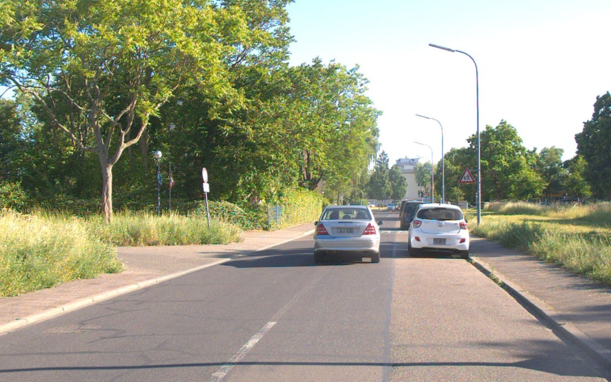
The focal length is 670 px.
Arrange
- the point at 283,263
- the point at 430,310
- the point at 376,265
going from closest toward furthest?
the point at 430,310
the point at 376,265
the point at 283,263

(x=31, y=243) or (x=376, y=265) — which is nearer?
(x=31, y=243)

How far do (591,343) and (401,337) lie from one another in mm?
2034

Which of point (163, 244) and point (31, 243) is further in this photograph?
point (163, 244)

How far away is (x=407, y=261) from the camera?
18230 mm

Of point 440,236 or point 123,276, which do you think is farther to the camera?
point 440,236

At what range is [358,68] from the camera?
197 ft

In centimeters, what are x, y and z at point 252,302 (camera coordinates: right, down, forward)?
(-85, 171, 1086)

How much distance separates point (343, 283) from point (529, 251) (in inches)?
338

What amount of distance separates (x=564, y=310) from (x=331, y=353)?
4.20 metres

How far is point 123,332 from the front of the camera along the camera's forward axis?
846cm

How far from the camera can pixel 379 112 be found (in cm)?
5995

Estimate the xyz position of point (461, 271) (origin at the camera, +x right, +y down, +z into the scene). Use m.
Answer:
(3.60, 1.77, 15.63)

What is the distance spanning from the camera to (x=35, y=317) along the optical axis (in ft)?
31.6

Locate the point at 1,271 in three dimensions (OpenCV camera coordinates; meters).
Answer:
(-5.28, 1.32, 11.60)

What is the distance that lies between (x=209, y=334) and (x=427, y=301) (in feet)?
12.9

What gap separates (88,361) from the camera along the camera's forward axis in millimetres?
6841

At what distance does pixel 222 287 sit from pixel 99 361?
5902mm

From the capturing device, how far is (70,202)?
35.0 metres

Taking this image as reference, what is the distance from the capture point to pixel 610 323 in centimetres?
846

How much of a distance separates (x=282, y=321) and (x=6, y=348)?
10.9ft

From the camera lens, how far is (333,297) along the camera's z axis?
11045mm

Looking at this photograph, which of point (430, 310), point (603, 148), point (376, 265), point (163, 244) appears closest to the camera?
point (430, 310)
